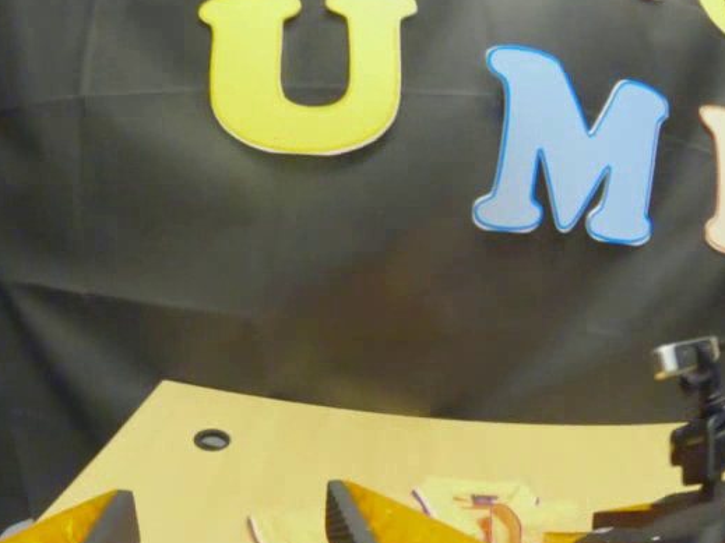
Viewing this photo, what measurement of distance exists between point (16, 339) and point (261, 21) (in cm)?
91.1

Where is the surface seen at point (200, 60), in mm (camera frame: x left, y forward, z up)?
(253, 665, 426)

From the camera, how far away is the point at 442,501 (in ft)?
1.830

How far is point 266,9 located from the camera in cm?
65.1

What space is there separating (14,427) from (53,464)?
150 mm

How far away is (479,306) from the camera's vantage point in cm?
75.5

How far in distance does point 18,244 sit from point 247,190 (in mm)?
517

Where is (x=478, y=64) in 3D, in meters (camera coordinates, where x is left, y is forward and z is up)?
(-0.221, 0.671, 0.388)

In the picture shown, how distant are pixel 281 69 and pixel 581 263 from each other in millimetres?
633

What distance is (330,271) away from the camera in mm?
743

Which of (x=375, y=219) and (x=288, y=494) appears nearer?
(x=288, y=494)

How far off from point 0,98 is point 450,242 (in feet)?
3.160

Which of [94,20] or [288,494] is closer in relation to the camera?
[288,494]

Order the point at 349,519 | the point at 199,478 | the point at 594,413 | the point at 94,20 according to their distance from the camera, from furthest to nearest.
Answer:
1. the point at 594,413
2. the point at 94,20
3. the point at 199,478
4. the point at 349,519

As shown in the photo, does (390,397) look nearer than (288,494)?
No

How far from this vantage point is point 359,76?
678 millimetres

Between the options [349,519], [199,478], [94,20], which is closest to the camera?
[349,519]

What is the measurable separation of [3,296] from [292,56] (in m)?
0.829

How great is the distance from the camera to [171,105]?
0.680m

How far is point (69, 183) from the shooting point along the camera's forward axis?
0.699 meters

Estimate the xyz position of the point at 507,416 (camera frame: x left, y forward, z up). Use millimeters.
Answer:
(-300, 804, -306)

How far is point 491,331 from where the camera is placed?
0.765 metres

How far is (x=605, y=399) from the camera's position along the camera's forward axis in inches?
31.32
